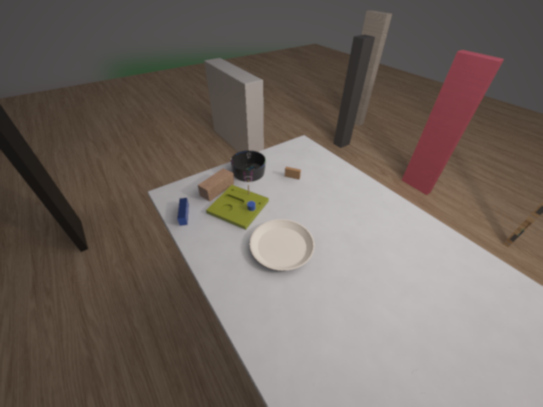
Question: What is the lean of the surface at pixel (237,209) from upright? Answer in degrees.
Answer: 90

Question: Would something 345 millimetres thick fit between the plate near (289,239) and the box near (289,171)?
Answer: no

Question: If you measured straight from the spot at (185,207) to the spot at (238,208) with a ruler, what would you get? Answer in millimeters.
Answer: 154

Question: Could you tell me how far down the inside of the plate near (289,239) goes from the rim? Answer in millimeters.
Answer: 15

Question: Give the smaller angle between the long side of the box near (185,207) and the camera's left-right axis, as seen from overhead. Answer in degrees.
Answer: 80

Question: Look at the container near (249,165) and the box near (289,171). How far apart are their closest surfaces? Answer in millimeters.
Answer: 68

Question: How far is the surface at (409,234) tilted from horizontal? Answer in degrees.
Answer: 0

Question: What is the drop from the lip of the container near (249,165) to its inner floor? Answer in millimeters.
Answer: 51

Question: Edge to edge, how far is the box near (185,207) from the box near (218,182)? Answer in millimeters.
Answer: 47

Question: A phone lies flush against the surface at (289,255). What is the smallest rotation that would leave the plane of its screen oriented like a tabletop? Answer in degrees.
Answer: 0

